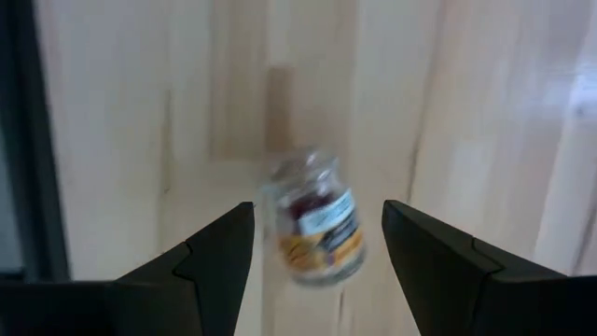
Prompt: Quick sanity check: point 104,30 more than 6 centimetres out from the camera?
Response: yep

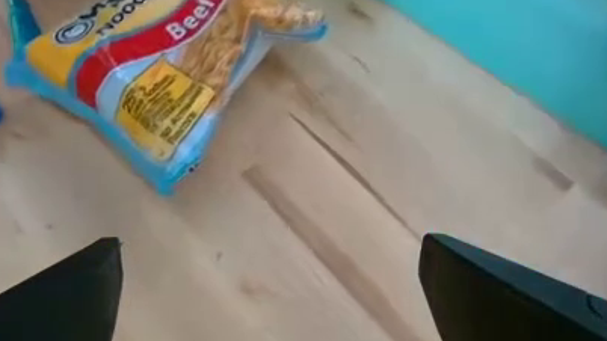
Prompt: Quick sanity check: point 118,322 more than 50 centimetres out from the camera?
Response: nope

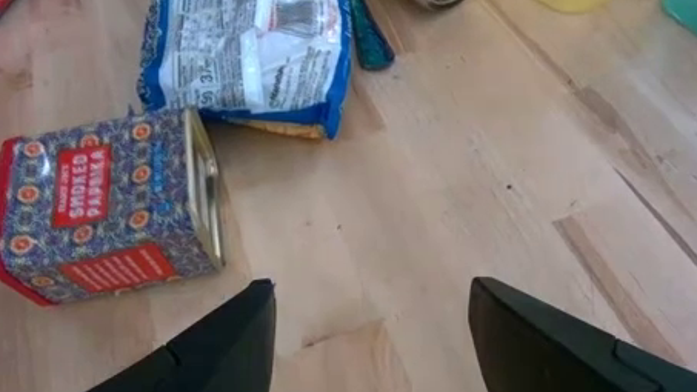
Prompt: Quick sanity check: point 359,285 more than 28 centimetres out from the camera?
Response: nope

